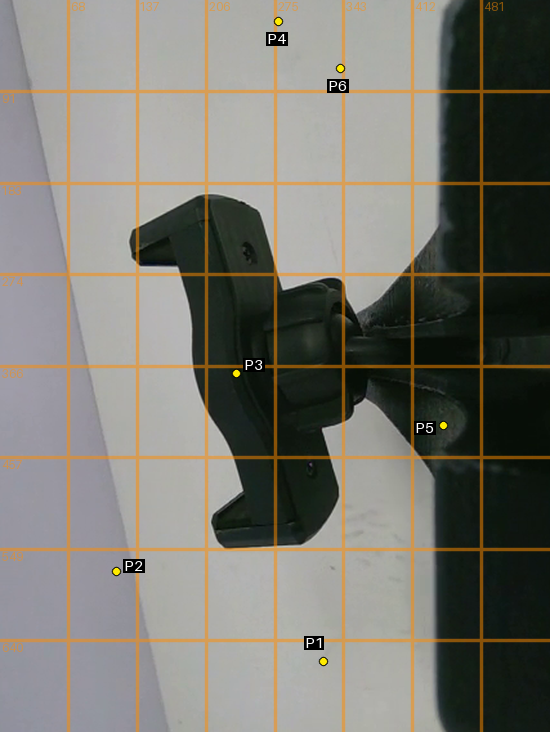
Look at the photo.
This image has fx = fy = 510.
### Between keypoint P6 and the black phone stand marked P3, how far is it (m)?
0.289m

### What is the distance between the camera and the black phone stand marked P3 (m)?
0.103m

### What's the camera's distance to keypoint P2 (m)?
0.456m

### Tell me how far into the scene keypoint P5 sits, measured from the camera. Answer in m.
0.072m

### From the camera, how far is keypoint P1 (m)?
0.377m

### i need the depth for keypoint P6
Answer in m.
0.313m

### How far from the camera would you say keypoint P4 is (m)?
0.330m

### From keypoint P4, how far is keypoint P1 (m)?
0.455m

